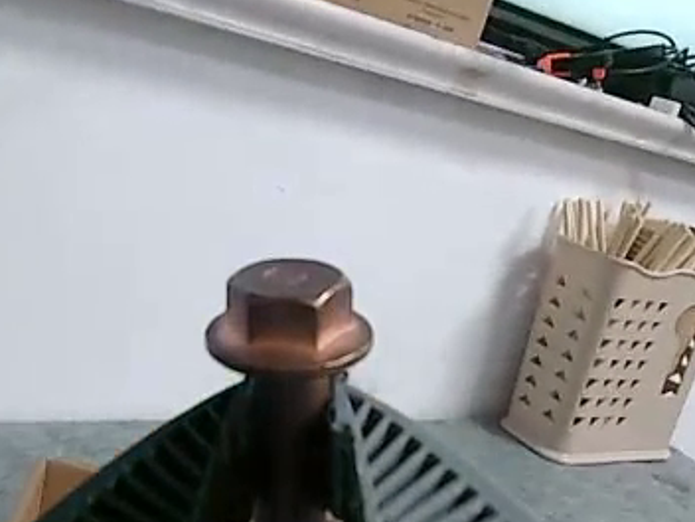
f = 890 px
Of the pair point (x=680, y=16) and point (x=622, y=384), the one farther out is point (x=680, y=16).
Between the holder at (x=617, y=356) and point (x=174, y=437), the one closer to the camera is point (x=174, y=437).
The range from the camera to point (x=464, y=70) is 57.1 cm.
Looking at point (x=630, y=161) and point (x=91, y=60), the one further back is point (x=630, y=161).
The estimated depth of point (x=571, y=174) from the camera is 69.6 cm.
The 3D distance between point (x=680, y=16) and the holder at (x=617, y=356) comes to 61.5 cm.
